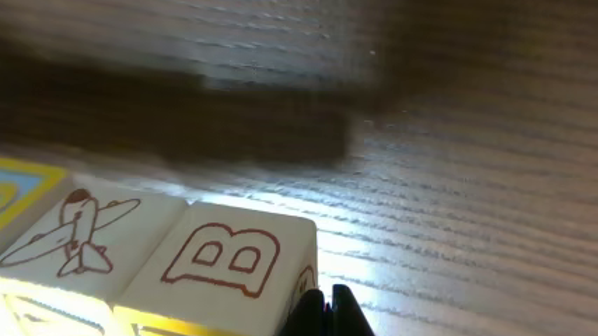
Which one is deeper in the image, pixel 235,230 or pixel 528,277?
pixel 528,277
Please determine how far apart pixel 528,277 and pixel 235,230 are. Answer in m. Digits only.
0.095
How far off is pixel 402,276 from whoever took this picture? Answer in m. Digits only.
0.146
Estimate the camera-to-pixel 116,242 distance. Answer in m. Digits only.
0.101
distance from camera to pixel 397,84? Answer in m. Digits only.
0.127
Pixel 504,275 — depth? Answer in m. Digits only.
0.139
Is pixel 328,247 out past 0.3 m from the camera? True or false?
false
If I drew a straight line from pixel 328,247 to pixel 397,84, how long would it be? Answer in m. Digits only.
0.056
